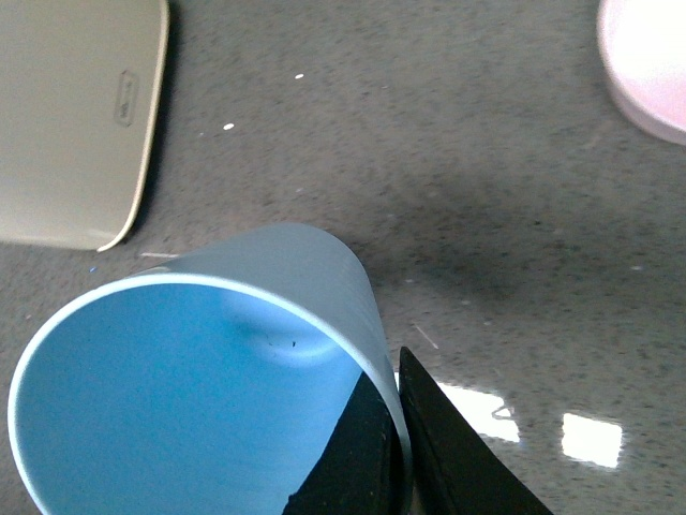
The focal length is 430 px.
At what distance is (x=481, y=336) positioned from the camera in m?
0.252

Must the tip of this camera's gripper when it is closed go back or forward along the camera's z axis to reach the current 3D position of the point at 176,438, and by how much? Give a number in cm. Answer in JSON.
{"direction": "forward", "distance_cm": 2.2}

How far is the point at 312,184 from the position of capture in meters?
0.299

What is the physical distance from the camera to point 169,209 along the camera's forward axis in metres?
0.342

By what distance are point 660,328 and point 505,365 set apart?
8.0 cm

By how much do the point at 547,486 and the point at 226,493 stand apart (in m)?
0.196

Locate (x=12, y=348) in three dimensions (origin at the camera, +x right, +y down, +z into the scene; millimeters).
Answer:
(-316, 82, 403)

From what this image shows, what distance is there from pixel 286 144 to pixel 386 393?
26.2 cm

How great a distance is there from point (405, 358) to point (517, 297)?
174mm

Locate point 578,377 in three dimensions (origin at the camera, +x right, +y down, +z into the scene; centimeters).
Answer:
(12.9, 6.3, 23.2)

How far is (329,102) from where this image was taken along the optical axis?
297 mm

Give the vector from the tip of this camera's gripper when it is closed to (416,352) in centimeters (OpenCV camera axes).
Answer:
(3.7, 3.3, 16.5)

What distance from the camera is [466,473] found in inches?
2.48

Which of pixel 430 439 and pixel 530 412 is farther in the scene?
pixel 530 412

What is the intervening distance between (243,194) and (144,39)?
0.458 feet

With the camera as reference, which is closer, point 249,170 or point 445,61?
point 445,61

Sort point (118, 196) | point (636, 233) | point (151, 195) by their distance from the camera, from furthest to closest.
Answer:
point (151, 195), point (118, 196), point (636, 233)

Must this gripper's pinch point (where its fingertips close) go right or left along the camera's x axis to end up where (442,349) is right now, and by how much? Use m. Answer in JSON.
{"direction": "right", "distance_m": 0.052}

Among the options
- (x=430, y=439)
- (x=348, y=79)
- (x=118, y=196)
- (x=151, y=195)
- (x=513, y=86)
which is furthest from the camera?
(x=151, y=195)

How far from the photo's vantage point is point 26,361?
0.261 feet

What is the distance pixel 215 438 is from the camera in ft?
0.433

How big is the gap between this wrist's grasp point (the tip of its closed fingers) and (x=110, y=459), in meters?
0.069

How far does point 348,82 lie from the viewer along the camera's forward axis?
0.961 ft

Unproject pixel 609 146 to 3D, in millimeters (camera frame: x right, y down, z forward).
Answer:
(147, -64, 233)

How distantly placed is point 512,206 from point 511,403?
0.114 metres

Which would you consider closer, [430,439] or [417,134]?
[430,439]

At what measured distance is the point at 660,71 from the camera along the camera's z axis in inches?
8.78
